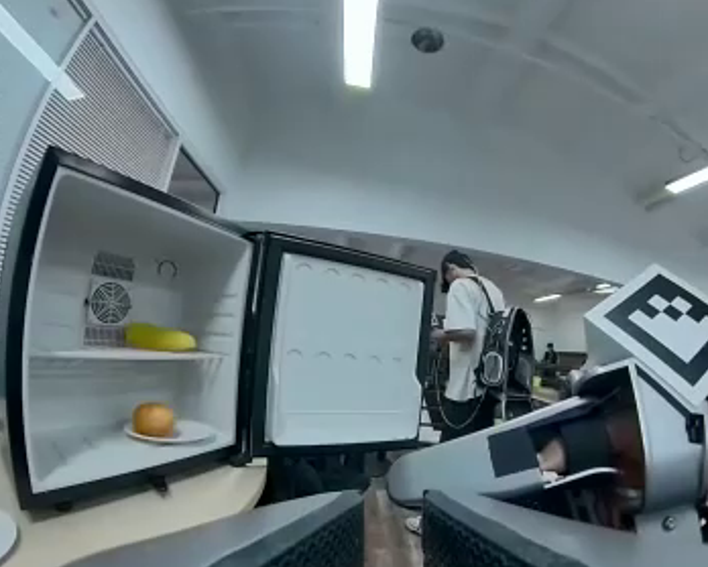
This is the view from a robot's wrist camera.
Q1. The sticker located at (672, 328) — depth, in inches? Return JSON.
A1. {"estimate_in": 3.6}

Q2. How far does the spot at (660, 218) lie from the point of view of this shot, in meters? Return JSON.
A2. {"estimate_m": 3.331}

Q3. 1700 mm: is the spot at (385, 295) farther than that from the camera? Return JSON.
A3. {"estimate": false}

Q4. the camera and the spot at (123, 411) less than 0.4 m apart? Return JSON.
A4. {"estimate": false}

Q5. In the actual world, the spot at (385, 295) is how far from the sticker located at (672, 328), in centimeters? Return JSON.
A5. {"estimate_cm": 60.8}

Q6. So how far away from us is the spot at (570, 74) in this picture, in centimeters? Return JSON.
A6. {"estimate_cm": 229.2}

